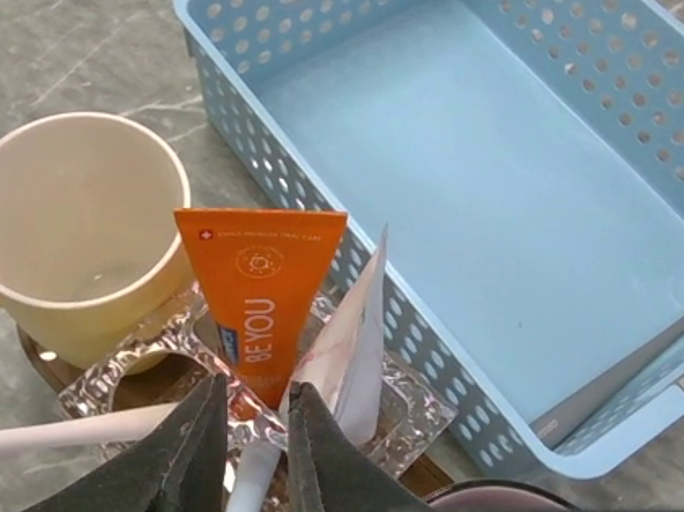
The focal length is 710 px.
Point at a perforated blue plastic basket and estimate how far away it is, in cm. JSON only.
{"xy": [473, 99], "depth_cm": 43.0}
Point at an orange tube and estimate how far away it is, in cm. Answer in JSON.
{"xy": [262, 251], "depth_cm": 20.0}
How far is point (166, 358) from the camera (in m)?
0.253
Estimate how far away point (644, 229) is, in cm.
39.5
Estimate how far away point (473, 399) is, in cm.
29.3
